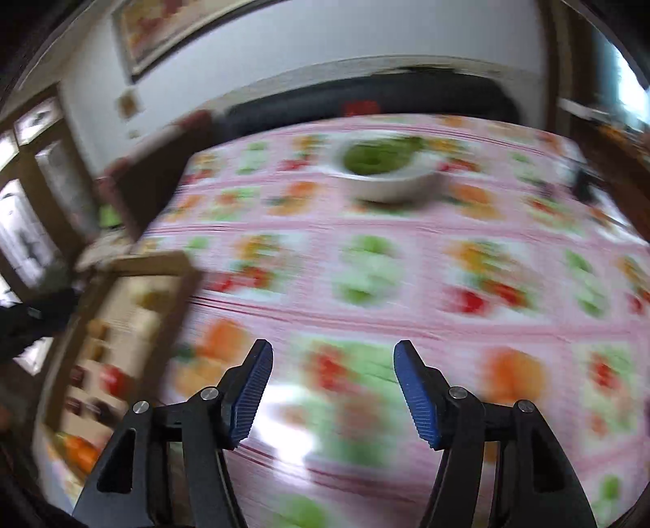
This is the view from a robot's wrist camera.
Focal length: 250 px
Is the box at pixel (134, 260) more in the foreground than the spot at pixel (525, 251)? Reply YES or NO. NO
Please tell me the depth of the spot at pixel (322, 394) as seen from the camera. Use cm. 16.8cm
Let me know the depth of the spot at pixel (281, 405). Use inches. 6.5in
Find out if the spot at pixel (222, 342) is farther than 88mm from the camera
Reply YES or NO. YES
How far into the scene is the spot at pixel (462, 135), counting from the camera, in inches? 13.7in
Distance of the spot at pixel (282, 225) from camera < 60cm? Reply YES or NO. YES
